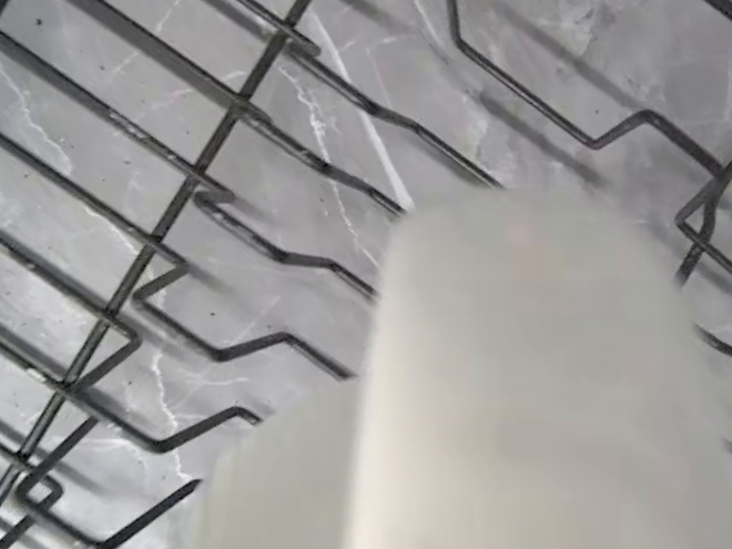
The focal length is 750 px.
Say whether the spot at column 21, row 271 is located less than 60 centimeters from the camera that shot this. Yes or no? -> yes
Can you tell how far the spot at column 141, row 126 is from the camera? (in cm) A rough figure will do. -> approx. 26 centimeters
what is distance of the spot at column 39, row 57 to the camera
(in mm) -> approx. 268 millimeters
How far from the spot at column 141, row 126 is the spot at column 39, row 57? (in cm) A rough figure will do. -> approx. 4 centimeters
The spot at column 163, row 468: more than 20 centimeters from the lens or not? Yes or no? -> yes
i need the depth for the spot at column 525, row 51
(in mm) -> approx. 253 millimeters
